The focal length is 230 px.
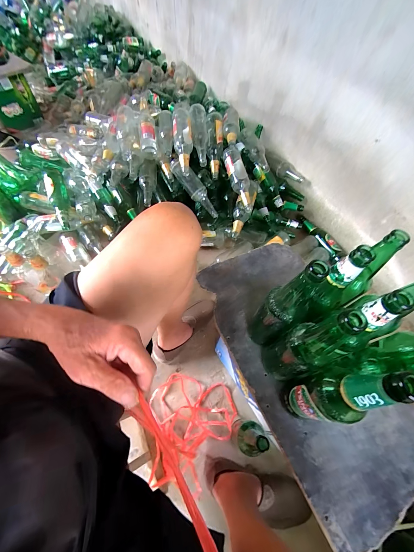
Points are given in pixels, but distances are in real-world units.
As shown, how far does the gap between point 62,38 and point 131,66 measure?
25.29 inches

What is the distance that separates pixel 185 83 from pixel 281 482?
181.4cm

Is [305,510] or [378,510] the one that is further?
[305,510]

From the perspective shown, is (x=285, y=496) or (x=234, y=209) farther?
(x=234, y=209)

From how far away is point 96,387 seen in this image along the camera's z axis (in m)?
0.23

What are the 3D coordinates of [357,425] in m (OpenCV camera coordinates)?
(0.283, 0.280, 0.435)

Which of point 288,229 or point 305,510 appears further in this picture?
point 288,229

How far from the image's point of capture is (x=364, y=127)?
74.8 centimetres

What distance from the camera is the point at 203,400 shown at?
0.70 metres

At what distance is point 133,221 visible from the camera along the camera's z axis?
0.38 metres

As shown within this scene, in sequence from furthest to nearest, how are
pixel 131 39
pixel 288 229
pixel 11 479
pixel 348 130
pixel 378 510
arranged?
pixel 131 39 → pixel 288 229 → pixel 348 130 → pixel 378 510 → pixel 11 479

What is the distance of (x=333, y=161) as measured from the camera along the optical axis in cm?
88.7

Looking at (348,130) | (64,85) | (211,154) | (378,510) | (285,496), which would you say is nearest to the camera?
(378,510)

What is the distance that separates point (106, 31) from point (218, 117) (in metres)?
1.67

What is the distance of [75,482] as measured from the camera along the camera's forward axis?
0.784ft

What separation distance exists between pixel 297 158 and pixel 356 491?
43.39 inches

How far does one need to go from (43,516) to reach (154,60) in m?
2.24

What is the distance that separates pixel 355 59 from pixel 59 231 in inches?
46.70

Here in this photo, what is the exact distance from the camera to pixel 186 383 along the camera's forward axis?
2.379ft

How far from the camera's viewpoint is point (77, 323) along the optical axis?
25.1 cm

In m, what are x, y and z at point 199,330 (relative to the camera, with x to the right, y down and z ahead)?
(-0.026, 0.186, 0.796)

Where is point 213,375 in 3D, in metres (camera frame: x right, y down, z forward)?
(0.021, 0.320, 0.744)

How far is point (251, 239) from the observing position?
101.8 cm
